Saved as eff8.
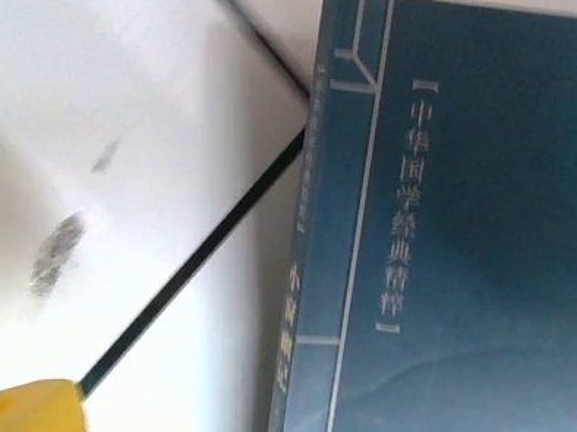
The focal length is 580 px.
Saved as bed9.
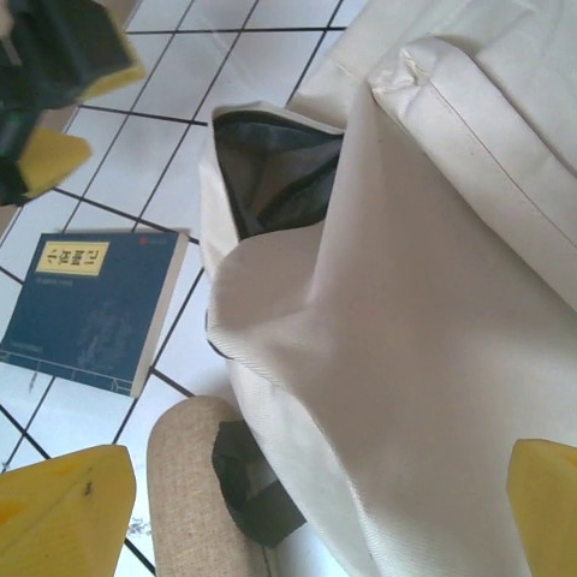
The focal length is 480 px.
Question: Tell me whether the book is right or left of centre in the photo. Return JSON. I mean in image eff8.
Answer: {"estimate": "right"}

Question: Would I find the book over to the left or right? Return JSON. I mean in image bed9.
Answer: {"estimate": "left"}

